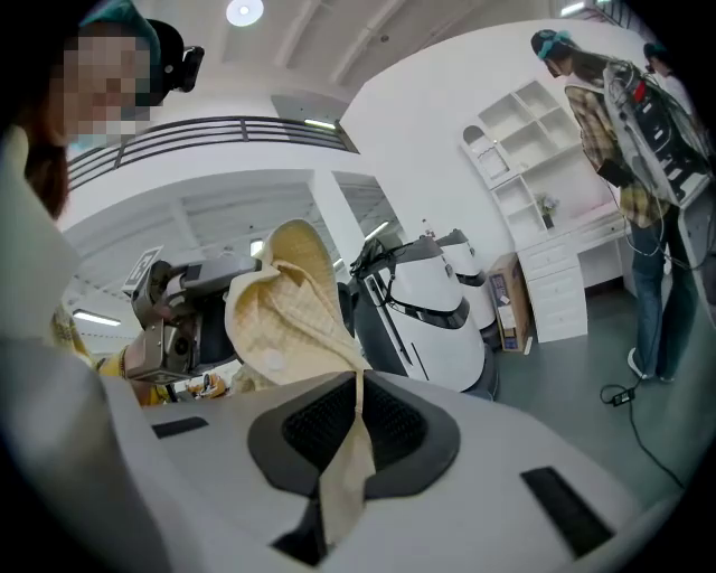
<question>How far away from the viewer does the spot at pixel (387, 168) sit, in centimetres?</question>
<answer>I'd estimate 195.0 centimetres.</answer>
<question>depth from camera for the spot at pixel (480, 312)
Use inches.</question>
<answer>It's about 46.5 inches away.</answer>
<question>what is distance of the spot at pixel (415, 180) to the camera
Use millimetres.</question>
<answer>Roughly 1749 millimetres from the viewpoint.</answer>
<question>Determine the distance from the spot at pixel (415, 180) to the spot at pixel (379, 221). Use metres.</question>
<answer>Somewhere around 2.333 metres.</answer>
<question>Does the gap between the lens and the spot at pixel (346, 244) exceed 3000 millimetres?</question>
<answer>no</answer>
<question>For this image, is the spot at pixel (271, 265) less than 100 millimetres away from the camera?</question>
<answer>no</answer>
